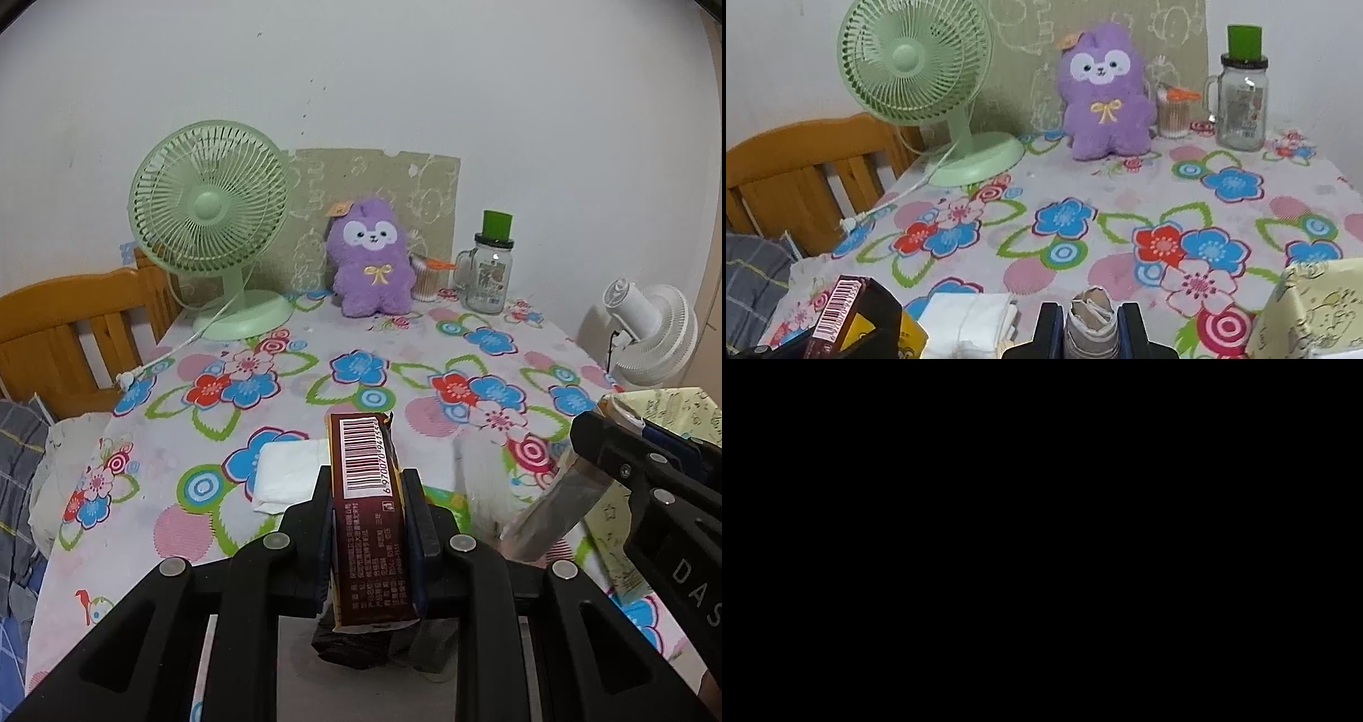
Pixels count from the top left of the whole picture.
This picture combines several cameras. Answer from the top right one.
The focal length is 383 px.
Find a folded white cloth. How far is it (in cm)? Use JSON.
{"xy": [966, 326], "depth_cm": 28.8}
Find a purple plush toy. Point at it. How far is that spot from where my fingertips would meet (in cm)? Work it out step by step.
Where the fingertips would meet: at (1091, 324), depth ≈ 12.9 cm
Purple plush toy: at (1103, 91), depth ≈ 53.7 cm
Ahead = object depth - fingertip depth = 53.7 - 12.9 = 40.8 cm
Right of the fingertips ≈ 2.3 cm
Down from the fingertips ≈ -22.2 cm
Distance = sqrt(ahead^2 + right^2 + down^2) = sqrt(40.8^2 + 2.3^2 + (-22.2)^2) = 46.5 cm
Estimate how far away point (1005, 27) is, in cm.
59.8
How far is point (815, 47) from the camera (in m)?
0.60
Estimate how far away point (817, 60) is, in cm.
61.2
